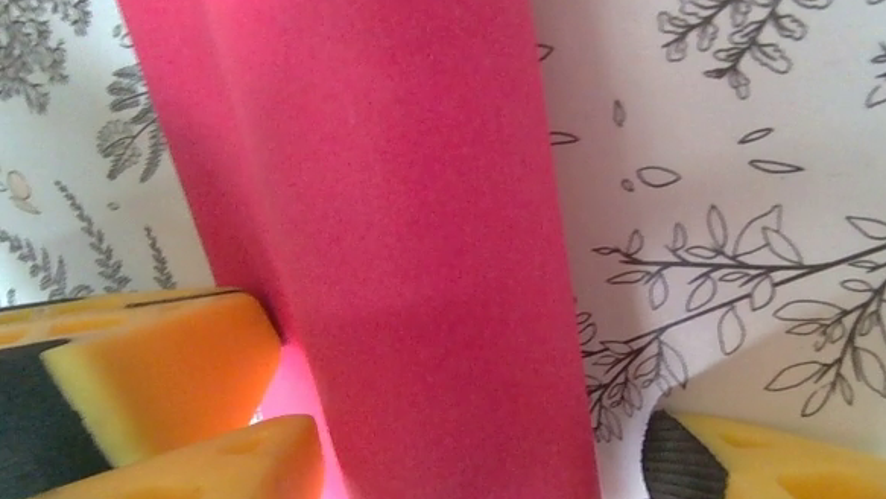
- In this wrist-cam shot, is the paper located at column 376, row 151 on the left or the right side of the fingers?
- left
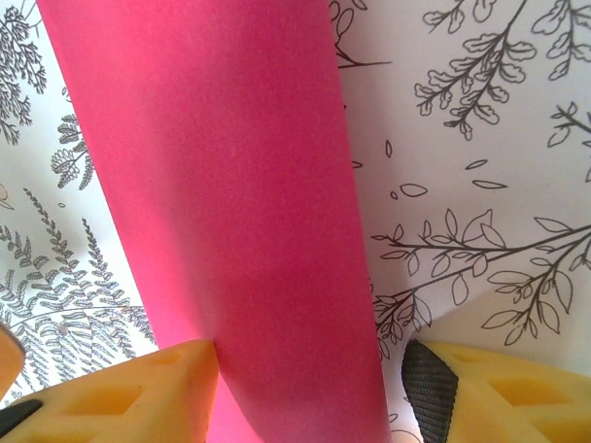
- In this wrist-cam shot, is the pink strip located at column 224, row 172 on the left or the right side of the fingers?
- left
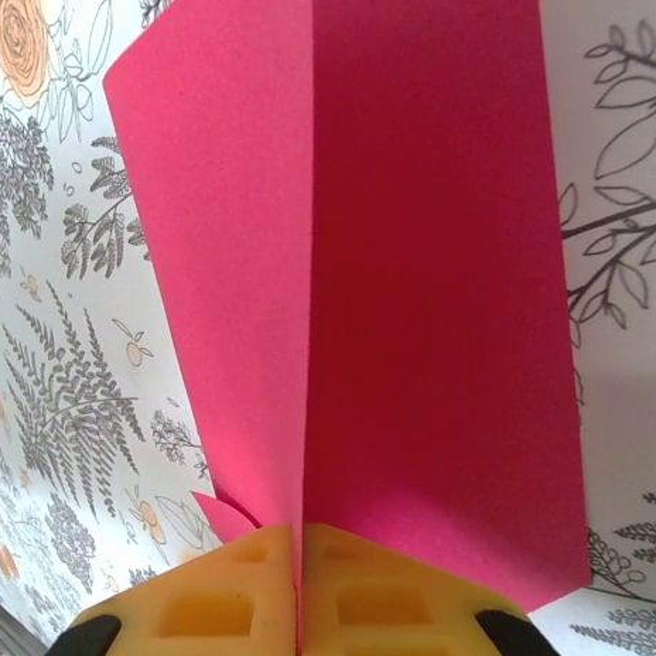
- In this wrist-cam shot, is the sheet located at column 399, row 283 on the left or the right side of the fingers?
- right
